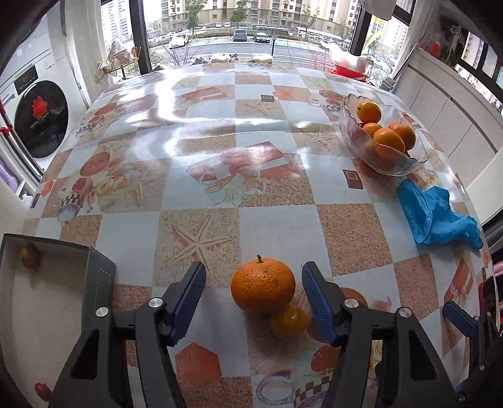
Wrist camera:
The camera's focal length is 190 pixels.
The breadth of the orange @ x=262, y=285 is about 0.035 m.
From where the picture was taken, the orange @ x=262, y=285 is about 0.096 m away.
